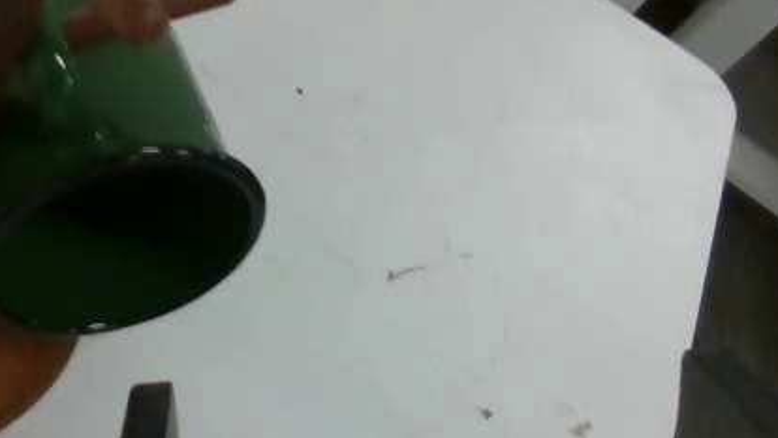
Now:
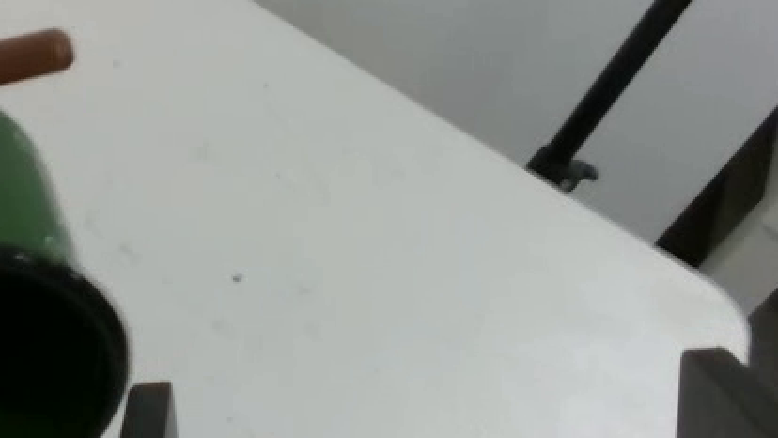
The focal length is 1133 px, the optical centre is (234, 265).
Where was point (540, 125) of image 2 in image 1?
out of view
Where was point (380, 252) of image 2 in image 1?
[421, 59]
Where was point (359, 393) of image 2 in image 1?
[404, 196]
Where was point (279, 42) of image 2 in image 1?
out of view
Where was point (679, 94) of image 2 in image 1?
out of view
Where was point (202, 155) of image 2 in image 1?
out of view
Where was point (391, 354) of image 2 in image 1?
[430, 158]
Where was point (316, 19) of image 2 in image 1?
out of view
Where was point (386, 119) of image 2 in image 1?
out of view
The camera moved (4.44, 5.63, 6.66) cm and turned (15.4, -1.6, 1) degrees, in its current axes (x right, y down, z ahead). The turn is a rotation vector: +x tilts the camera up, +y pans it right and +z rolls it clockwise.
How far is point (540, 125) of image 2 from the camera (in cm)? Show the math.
In image 1: out of view, so can't triangulate
Depth ≈ 107.8 cm
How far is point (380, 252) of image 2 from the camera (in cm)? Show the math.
In image 1: (421, 59)
Lens distortion: small
With the camera's turn undone = (421, 59) rotated by (-15.4, 1.6, -1) degrees = (450, 362)
Shift in y = 362 − 252 = 110 px
Pixels from centre = 362 − 265 = 97 px
Depth = (focal length × move down − pixels from centre × move ahead) / shift = (1133 × 5.63 − 97 × 6.66) / 110 = (6378.79 − 646.02) / 110 = 5732.77 / 110 = 52.1 cm
